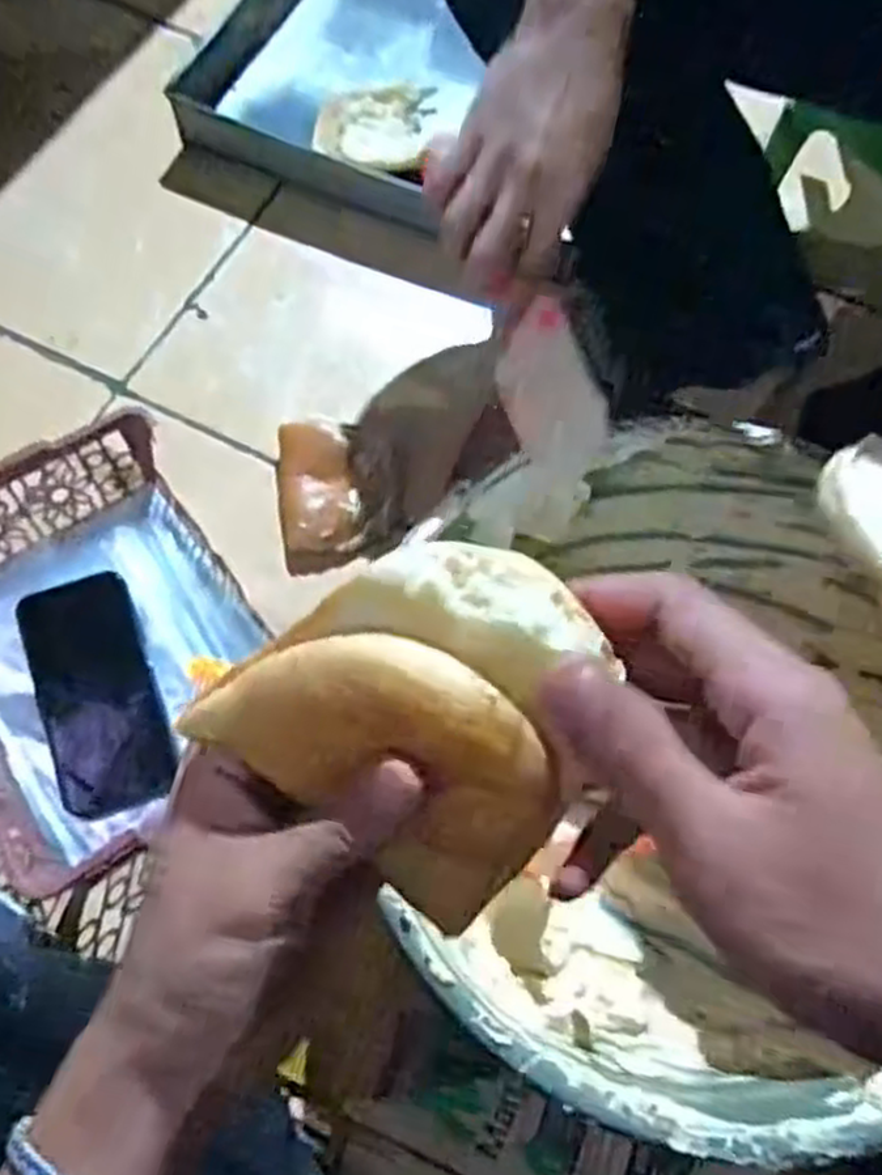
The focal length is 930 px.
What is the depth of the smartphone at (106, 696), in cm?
69.0
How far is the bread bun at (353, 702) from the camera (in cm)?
26.7
